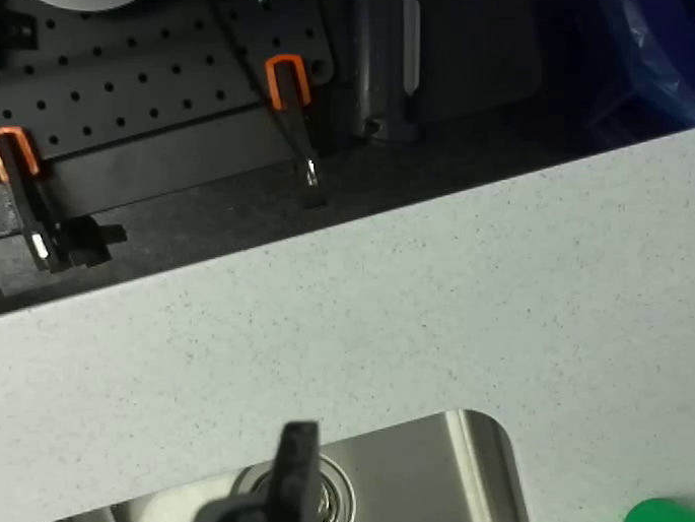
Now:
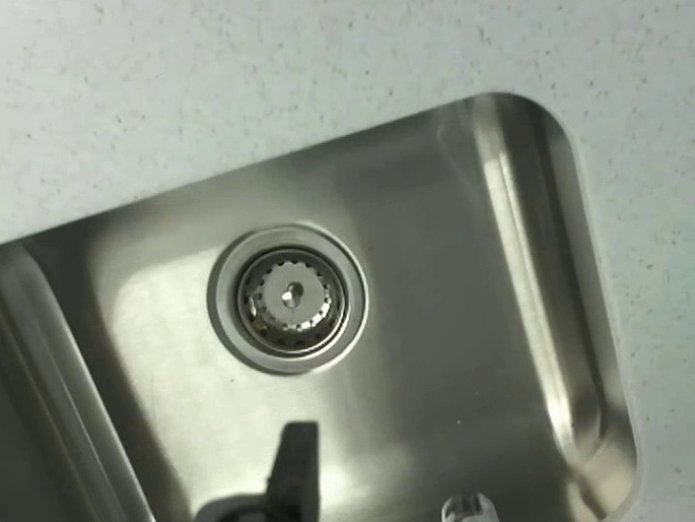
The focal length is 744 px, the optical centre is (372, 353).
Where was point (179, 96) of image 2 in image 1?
[241, 411]
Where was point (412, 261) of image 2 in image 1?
[390, 478]
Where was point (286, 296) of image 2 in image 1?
hidden
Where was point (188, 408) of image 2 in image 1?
out of view
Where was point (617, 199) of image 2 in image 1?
[542, 479]
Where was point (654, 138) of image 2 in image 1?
[566, 440]
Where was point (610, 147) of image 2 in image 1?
[536, 446]
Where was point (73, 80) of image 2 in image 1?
[167, 400]
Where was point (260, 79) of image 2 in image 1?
[298, 401]
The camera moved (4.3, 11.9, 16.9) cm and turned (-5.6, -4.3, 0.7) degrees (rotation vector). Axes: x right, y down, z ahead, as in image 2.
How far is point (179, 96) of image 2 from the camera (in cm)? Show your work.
In image 1: (241, 411)
Lens distortion: small
With the camera's turn undone = (241, 411) rotated by (5.6, 4.3, -0.7) degrees = (299, 339)
Shift in y = 339 - 96 = 243 px
Pixels from centre = 339 - 353 = -14 px
Depth = (focal length * move down - pixels from centre * move ahead) / shift = (744 * 11.9 - (-14) * 16.9) / 243 = (8853.6 - (-236.6)) / 243 = 9090.2 / 243 = 37.4 cm
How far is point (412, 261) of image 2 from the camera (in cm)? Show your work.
In image 1: (390, 478)
Lens distortion: small
With the camera's turn undone = (390, 478) rotated by (5.6, 4.3, -0.7) degrees = (447, 404)
Shift in y = 404 - 261 = 143 px
Pixels from centre = 404 - 353 = 51 px
Depth = (focal length * move down - pixels from centre * move ahead) / shift = (744 * 11.9 - 51 * 16.9) / 143 = (8853.6 - 861.9) / 143 = 7991.7 / 143 = 55.9 cm
